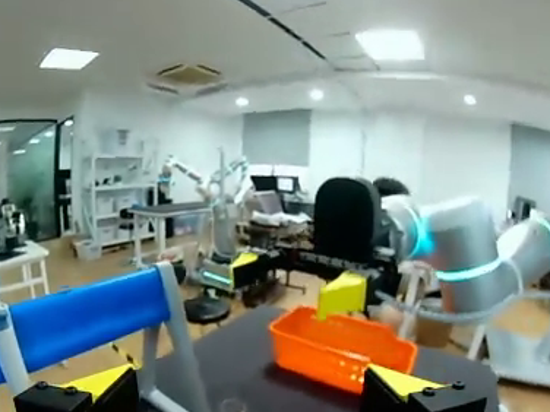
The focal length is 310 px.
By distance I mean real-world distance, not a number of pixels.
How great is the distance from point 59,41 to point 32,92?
202.0 cm

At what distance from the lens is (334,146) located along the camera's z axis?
5657mm

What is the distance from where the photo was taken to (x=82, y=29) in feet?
7.208

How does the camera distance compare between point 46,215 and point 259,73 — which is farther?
point 46,215

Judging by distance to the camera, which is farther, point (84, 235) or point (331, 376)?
point (84, 235)

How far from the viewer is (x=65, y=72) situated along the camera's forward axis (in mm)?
3121

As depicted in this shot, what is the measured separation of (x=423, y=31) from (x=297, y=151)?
3913 millimetres

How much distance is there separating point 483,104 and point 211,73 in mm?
3907

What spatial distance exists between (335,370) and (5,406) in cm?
176.2

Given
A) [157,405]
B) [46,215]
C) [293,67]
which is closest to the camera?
[157,405]

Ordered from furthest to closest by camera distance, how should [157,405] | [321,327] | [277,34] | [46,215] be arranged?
[46,215], [277,34], [321,327], [157,405]

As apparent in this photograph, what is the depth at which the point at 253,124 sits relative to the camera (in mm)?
6556

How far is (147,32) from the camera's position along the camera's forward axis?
2.574 metres

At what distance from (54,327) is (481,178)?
5.516 metres

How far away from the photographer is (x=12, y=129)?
3.912m

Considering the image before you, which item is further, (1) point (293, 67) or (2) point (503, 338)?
(1) point (293, 67)

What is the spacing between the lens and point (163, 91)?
14.705 feet

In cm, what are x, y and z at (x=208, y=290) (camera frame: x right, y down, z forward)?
(-63.3, 79.9, 284.2)

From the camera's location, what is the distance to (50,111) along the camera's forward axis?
14.633 feet

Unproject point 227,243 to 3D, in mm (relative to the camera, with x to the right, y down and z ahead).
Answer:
(-473, 371, 3067)

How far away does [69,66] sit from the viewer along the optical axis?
2.953 m

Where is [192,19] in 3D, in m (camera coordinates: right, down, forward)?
(-0.698, -1.756, 2.425)

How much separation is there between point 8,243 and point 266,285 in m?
2.285
